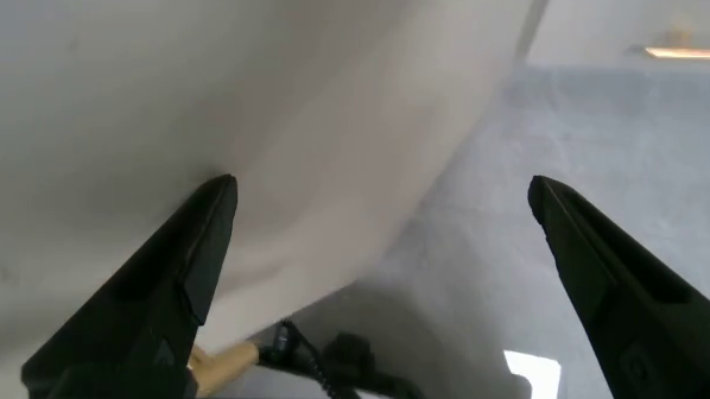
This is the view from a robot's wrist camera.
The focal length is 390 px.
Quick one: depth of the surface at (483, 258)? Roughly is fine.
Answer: 66 cm
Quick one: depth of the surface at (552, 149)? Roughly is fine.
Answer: 65 cm
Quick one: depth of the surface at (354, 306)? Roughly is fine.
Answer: 71 cm
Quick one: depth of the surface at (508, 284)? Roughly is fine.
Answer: 64 cm
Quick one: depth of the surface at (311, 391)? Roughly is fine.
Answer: 50 cm
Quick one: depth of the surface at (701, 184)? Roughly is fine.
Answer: 59 cm
